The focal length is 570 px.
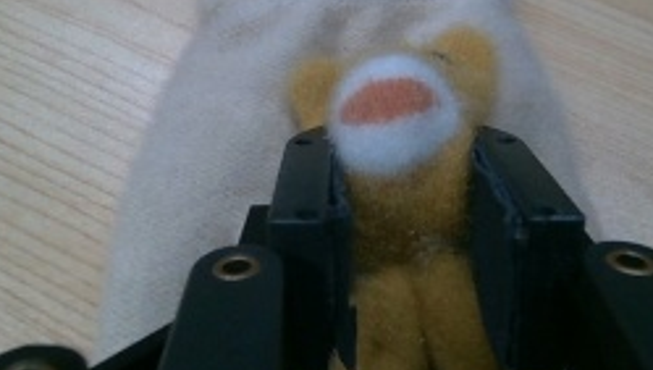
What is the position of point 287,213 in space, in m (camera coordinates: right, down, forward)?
(-0.005, 0.004, 0.073)

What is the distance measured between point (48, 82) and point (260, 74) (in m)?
0.059

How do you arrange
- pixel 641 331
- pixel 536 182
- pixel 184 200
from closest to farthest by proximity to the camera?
pixel 641 331 < pixel 536 182 < pixel 184 200

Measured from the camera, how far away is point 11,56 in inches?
5.61

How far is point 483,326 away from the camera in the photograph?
0.086 meters

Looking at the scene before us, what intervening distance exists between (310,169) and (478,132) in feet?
0.097

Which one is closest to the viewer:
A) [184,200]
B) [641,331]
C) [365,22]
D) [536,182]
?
[641,331]

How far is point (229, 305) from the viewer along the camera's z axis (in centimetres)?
6.3

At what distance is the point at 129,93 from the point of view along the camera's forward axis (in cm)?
13.7

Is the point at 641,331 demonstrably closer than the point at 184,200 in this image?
Yes

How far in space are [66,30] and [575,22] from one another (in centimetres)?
13.0

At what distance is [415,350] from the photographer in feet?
0.287

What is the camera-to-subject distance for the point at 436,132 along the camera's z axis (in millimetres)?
87

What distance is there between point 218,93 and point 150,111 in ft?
0.093

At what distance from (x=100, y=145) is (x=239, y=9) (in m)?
0.044

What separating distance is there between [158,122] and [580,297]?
9.8 centimetres

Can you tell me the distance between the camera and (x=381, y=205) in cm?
8.9

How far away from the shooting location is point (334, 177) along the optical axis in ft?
0.278

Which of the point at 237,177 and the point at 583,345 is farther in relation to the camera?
the point at 237,177

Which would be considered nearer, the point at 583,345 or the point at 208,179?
the point at 583,345

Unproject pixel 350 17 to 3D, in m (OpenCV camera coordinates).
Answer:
(0.005, -0.037, 0.122)

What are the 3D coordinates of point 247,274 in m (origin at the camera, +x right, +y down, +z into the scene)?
(-0.009, 0.010, 0.068)

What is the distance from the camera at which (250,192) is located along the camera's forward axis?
102 millimetres
